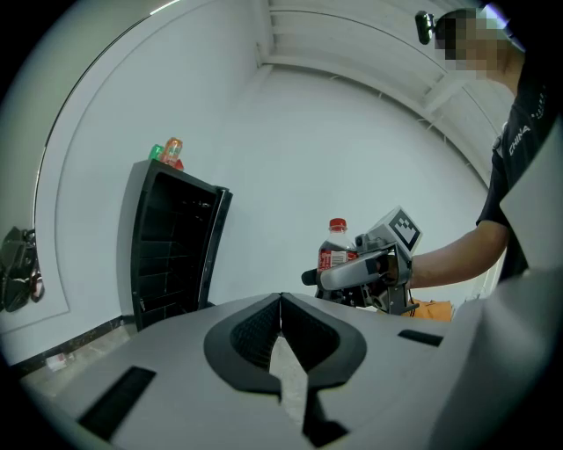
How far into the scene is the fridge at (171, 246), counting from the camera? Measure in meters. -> 0.716 m
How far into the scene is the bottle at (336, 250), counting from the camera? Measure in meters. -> 0.185 m
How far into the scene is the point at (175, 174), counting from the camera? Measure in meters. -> 0.413 m
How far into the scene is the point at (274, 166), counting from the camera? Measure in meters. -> 0.961 m
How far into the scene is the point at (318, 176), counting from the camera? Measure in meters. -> 0.914 m
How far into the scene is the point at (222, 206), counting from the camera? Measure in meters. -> 0.652 m
